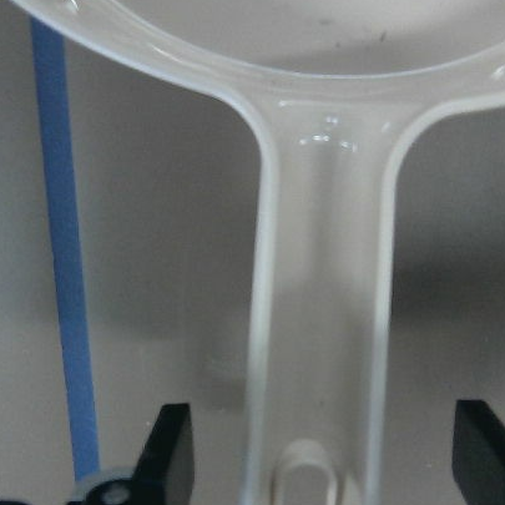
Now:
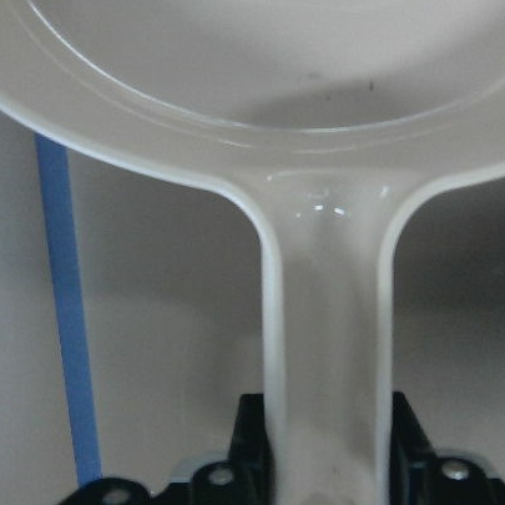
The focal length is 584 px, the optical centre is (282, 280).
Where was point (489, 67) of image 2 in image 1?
out of view
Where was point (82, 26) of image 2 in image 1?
out of view
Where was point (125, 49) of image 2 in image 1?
out of view
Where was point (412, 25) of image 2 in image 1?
out of view
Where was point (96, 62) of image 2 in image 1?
out of view
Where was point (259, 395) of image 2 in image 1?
on the gripper
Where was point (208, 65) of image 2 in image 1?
out of view
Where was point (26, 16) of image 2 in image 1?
out of view
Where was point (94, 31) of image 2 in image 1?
out of view
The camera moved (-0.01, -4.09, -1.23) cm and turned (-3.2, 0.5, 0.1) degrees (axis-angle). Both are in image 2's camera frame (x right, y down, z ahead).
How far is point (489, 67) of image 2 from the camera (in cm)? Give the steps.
In image 1: out of view, so can't triangulate
Depth ≈ 18.7 cm
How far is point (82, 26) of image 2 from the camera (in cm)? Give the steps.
In image 1: out of view, so can't triangulate
Depth ≈ 17.6 cm
